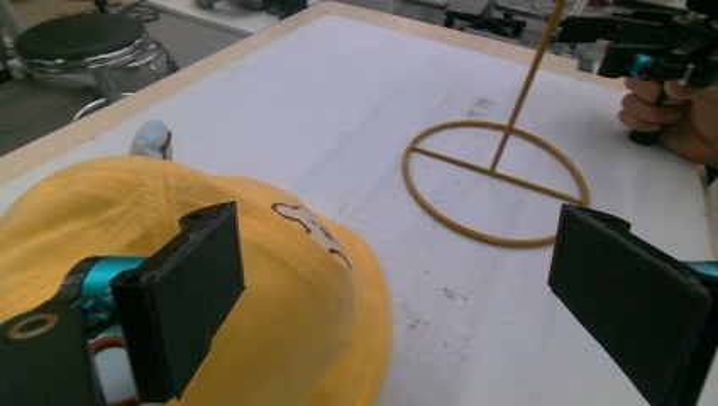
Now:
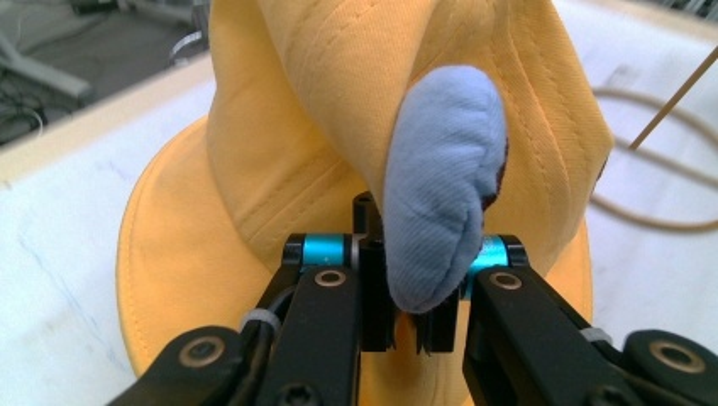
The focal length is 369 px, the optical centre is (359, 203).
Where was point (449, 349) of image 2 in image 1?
out of view
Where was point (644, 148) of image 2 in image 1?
[500, 171]
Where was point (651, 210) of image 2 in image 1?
[509, 230]
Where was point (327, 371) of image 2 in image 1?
on the gripper
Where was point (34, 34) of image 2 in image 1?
out of view
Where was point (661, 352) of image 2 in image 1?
on the gripper
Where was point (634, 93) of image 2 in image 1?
[491, 122]
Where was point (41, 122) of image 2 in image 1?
out of view
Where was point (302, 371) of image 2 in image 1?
on the gripper
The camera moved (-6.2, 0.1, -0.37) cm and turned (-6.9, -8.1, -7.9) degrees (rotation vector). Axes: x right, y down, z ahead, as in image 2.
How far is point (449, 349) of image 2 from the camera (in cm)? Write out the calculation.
Match in image 1: out of view, so can't triangulate
Depth ≈ 8.4 cm
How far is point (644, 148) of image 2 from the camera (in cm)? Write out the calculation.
Match in image 1: (500, 171)
Lens distortion: small
With the camera's turn undone = (500, 171) rotated by (6.9, 8.1, 7.9) degrees = (573, 147)
Disparity in x = 573 − 644 = -71 px
Pixels from centre = 573 − 359 = 214 px
Depth = (focal length × move right − pixels from centre × move ahead) ÷ disparity = (369 × (-6.2) − 214 × (-0.37)) ÷ (-71) = (-2287.8 − (-79.18)) ÷ (-71) = -2208.62 ÷ (-71) = 31.1 cm
